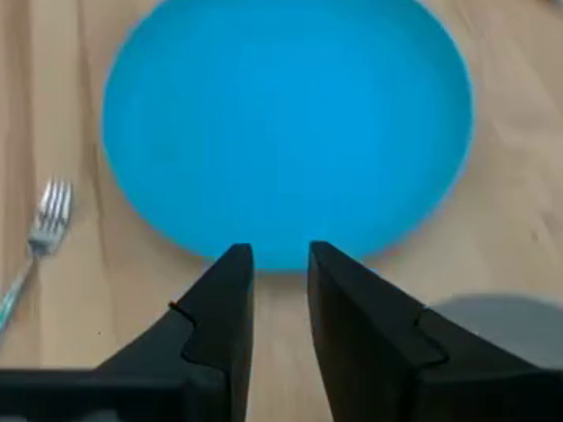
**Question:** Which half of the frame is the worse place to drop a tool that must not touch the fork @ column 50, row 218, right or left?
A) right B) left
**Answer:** B)

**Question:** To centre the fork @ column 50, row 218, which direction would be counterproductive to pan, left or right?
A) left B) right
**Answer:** B)

